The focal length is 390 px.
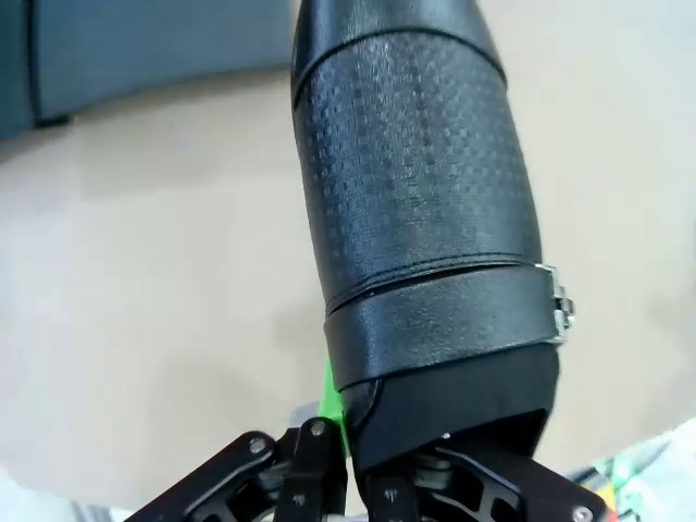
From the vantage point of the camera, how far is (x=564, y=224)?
0.312 metres

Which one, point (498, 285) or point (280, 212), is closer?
point (498, 285)

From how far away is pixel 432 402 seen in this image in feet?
0.272

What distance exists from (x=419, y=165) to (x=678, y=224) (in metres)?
0.405

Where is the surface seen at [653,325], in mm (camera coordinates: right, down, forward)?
(321, 62, 327)

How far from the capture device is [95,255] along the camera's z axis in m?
0.304

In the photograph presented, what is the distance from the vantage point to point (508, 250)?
89mm

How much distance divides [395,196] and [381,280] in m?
0.020

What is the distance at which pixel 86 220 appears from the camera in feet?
0.985

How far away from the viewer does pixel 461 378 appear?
0.270 ft

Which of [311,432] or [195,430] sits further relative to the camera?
[195,430]

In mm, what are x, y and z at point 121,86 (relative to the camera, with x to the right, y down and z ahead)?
(-164, -130, 230)

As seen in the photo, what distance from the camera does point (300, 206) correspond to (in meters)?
0.305

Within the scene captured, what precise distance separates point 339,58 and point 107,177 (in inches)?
11.51

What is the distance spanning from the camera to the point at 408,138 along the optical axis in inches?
3.54

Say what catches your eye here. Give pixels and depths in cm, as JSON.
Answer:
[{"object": "black shoe", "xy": [420, 196], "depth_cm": 8.9}]

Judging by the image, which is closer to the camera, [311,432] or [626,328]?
[311,432]
